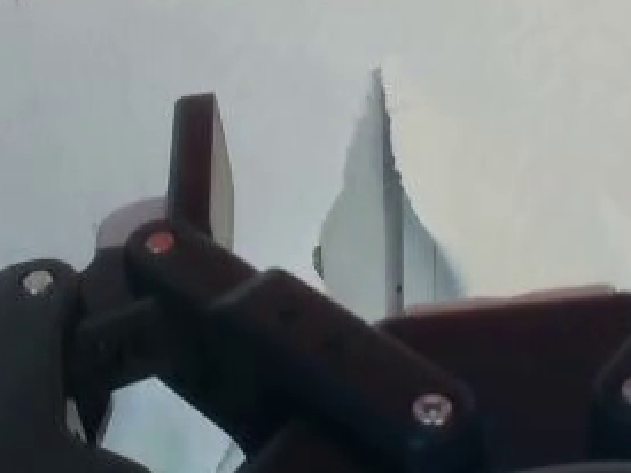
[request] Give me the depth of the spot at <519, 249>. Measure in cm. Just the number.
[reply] 67.8
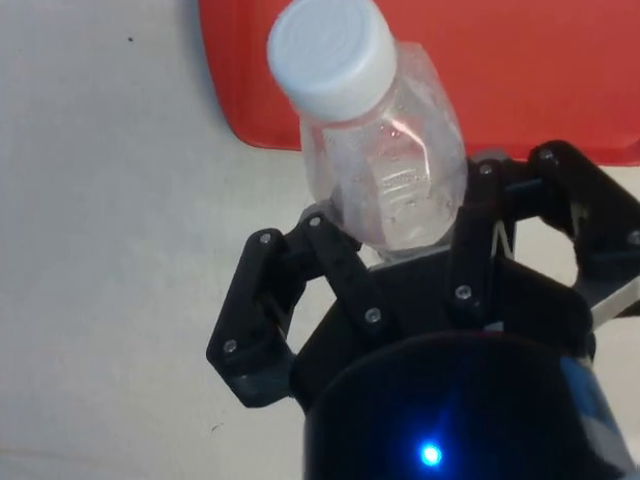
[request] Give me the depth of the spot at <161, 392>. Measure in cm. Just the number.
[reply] 61.2
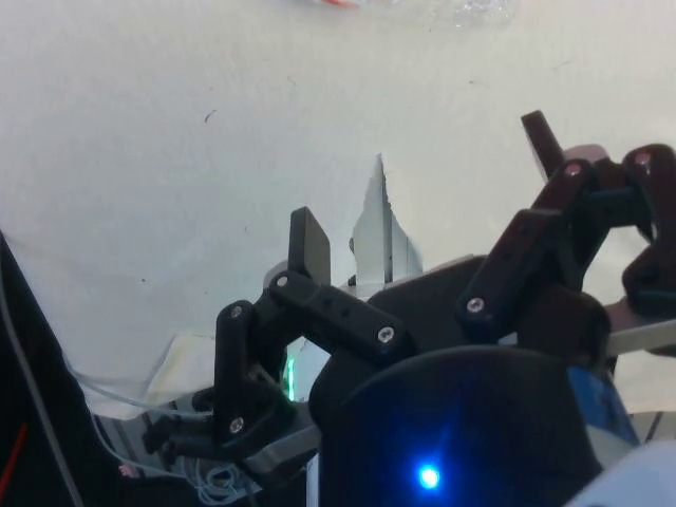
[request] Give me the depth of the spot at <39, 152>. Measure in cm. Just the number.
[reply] 58.2
